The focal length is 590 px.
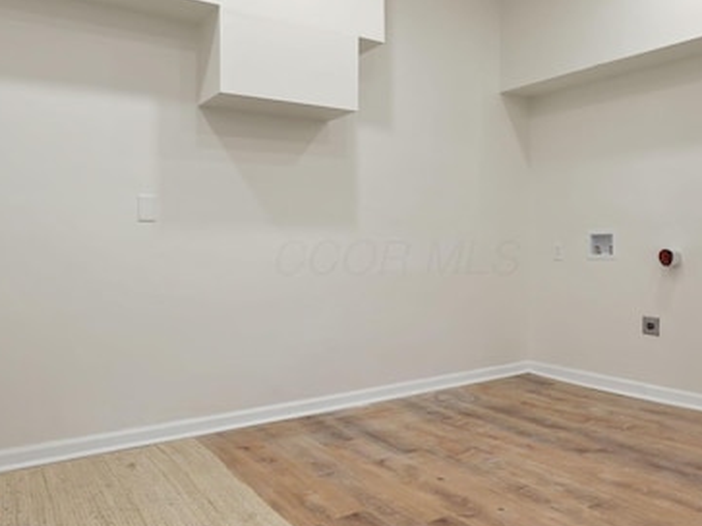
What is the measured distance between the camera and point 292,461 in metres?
2.82

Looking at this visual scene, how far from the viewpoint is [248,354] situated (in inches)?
135

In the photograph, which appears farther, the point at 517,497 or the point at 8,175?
the point at 8,175

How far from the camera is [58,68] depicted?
2.91 metres

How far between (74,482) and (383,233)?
2.22 meters

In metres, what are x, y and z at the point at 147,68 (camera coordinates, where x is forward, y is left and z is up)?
(3.12, 1.03, 1.00)

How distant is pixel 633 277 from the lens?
3828 mm

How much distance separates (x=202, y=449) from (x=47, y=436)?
2.31 feet

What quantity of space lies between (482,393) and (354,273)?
1204 millimetres

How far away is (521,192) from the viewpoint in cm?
454

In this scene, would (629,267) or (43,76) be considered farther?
(629,267)

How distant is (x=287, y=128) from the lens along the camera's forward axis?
3523 millimetres

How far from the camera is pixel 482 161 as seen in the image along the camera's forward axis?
4348 millimetres

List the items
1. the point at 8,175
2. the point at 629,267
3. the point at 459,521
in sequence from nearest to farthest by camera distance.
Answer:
the point at 459,521 → the point at 8,175 → the point at 629,267

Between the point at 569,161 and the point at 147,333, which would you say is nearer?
the point at 147,333

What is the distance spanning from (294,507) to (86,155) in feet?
6.34

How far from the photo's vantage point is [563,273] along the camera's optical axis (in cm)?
431

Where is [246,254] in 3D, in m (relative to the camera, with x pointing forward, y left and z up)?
(3.42, 0.58, 0.05)

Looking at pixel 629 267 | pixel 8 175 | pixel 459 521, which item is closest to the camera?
pixel 459 521

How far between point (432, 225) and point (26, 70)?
2520mm

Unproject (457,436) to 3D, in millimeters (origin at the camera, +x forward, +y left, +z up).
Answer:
(3112, -571, -917)

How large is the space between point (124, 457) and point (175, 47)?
208 centimetres

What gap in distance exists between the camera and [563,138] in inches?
169
